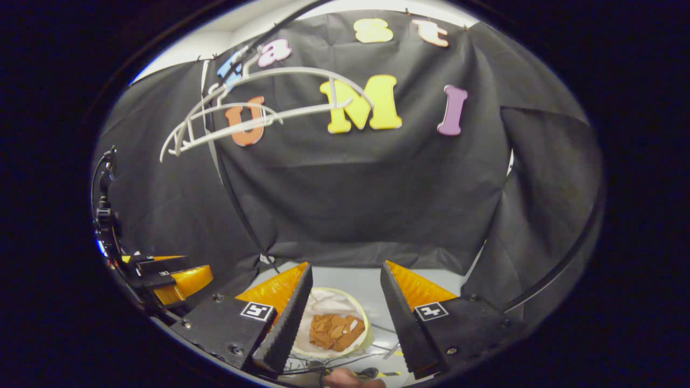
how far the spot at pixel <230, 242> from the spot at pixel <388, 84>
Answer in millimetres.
1289 millimetres.
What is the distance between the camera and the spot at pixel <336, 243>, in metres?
1.082 metres.
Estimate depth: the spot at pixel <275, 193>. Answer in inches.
34.2 inches.
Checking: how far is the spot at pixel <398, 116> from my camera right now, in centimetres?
68.7 centimetres.
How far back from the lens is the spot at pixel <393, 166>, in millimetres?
809 millimetres.
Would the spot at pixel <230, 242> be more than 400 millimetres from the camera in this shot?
Yes.
